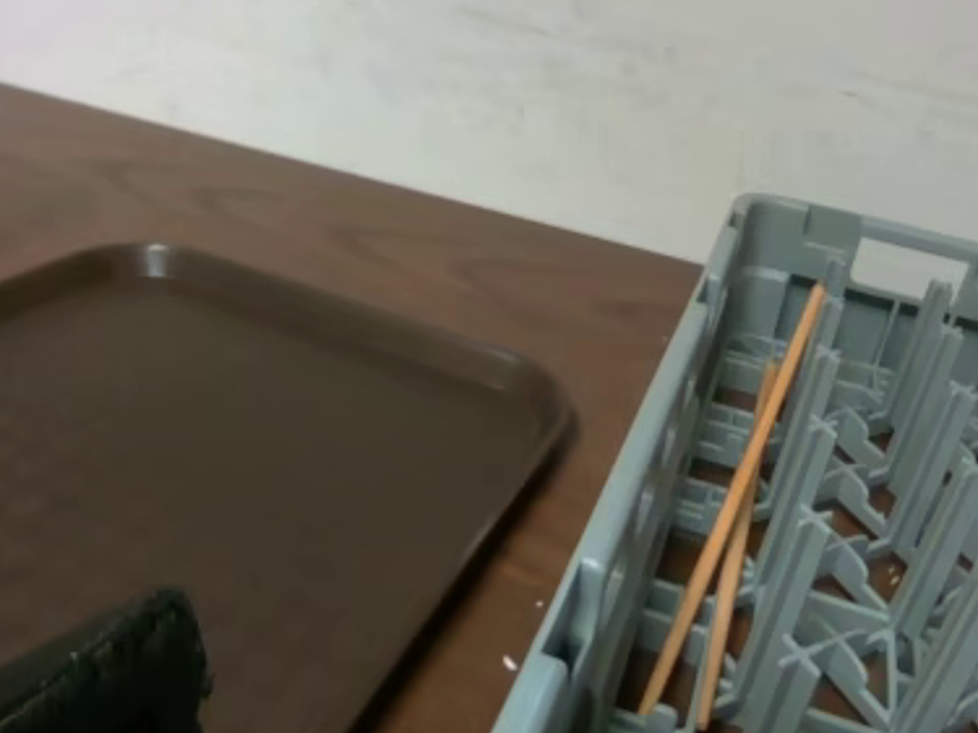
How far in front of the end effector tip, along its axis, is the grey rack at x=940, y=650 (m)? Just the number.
0.126

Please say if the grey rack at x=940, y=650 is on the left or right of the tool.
right

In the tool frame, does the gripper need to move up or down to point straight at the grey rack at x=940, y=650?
down

